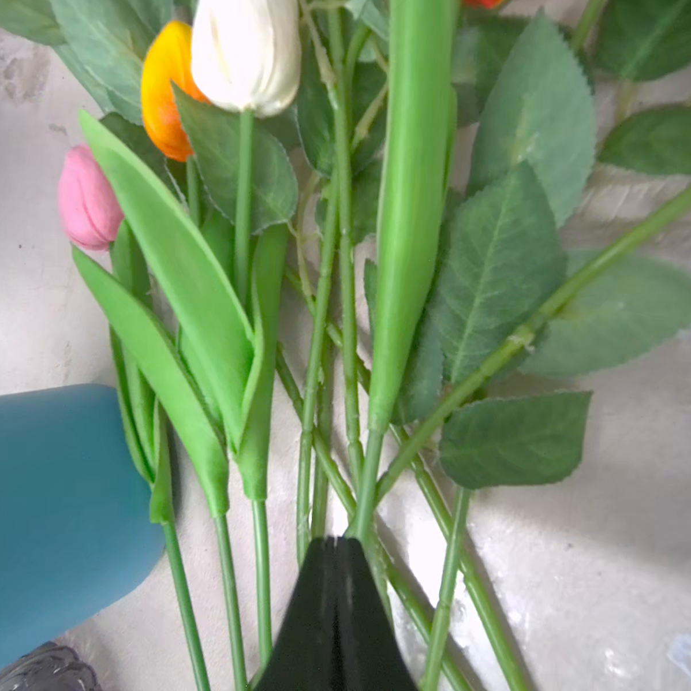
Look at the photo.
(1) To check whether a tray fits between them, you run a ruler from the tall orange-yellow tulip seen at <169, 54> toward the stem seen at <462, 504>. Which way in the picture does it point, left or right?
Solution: right
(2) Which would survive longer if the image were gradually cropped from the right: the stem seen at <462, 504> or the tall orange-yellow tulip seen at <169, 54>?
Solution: the tall orange-yellow tulip
